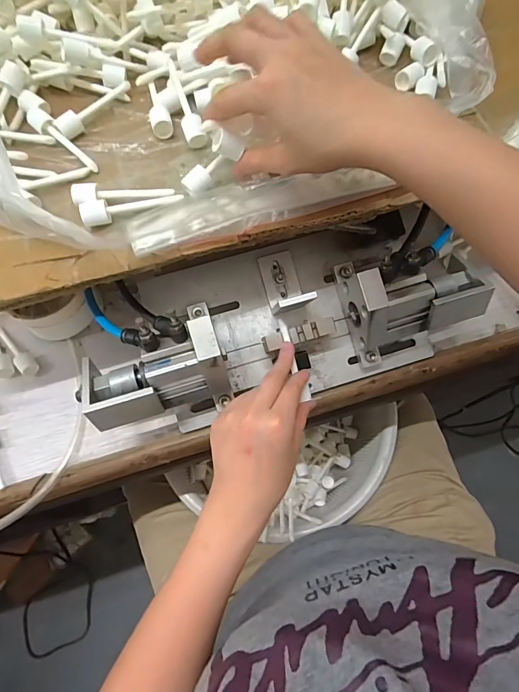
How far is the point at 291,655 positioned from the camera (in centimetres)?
21.8

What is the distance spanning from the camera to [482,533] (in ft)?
1.629

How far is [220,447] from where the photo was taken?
31.2cm

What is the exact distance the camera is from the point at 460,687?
0.180 metres

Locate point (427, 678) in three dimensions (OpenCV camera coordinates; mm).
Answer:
(80, 159, 186)

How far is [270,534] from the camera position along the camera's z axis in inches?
20.80

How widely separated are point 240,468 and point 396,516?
0.306 metres

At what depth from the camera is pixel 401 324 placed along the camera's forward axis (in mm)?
376

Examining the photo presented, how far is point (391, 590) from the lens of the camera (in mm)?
250

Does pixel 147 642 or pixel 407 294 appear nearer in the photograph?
pixel 147 642

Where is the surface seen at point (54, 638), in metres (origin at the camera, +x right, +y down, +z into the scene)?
(-0.510, 0.726, 0.968)

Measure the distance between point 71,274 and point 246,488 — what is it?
8.61 inches

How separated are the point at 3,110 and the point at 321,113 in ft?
1.038

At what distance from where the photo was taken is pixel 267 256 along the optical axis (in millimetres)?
405

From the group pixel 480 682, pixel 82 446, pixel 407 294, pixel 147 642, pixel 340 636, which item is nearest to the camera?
pixel 480 682

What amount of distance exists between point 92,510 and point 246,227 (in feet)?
2.646

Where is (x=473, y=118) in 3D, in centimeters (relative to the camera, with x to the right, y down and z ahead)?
(19.9, -21.1, 36.3)

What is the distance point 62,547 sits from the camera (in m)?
0.968

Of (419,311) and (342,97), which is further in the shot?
(419,311)

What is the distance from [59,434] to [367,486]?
1.328ft

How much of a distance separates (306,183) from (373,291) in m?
0.109

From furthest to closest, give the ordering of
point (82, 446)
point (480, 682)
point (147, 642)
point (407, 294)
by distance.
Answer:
point (82, 446)
point (407, 294)
point (147, 642)
point (480, 682)

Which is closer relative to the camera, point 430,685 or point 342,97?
point 430,685
